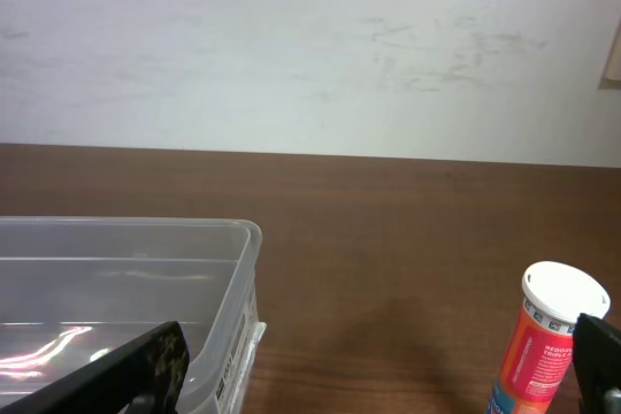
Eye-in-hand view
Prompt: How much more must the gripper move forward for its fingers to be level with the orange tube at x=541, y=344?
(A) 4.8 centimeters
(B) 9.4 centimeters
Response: A

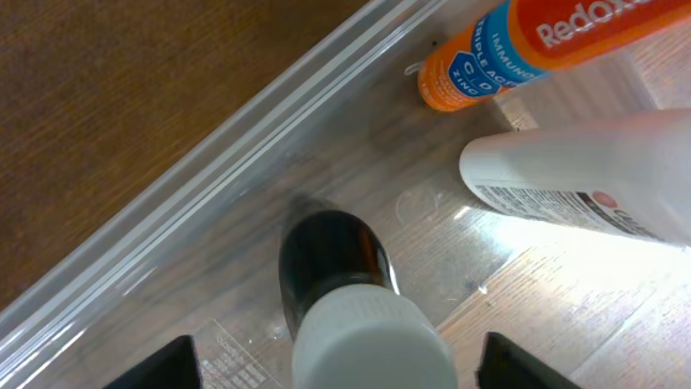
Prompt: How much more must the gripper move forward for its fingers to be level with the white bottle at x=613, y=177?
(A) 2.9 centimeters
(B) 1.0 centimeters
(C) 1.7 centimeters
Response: A

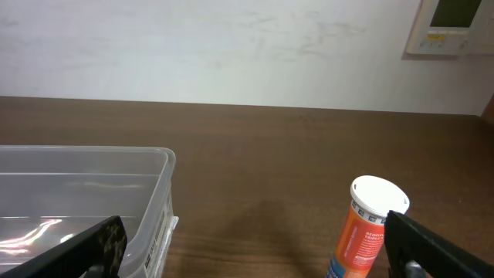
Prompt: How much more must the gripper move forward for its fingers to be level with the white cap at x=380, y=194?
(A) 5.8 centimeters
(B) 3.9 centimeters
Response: A

